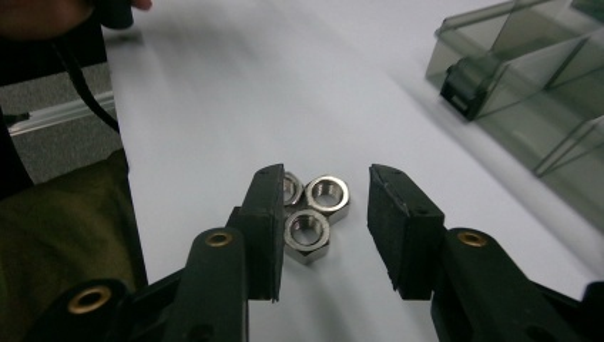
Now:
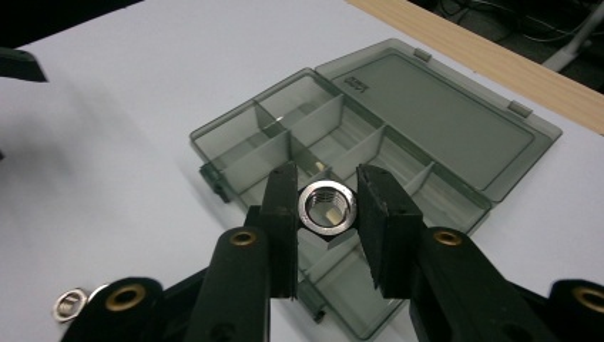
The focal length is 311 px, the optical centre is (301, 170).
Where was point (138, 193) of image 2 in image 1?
[342, 92]
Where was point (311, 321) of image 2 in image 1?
out of view
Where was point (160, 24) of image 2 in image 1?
out of view
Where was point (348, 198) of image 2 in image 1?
moved
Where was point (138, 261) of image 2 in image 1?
[354, 165]
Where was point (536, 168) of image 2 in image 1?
out of view
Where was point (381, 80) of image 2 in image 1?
out of view
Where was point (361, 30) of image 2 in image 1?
out of view
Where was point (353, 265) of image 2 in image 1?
out of view
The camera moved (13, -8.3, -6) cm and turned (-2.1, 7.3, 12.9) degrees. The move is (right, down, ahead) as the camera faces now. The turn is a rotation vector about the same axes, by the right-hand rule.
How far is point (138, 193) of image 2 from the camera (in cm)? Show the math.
Same point in image 1: (342, 92)
Lens distortion: small
Without the rotation = (342, 92) rotated by (2.1, -7.3, -12.9) degrees = (283, 77)
Shift in x = 283 - 138 = 145 px
Pixels from centre = 283 - 301 = -18 px
Depth = (focal length * move right - pixels from centre * move ahead) / shift = (311 * 13 - (-18) * (-6)) / 145 = (4043 - 108) / 145 = 3935 / 145 = 27.1 cm
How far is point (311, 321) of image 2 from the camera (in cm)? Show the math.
Same point in image 1: out of view, so can't triangulate
Depth by eye: about 21.0 cm
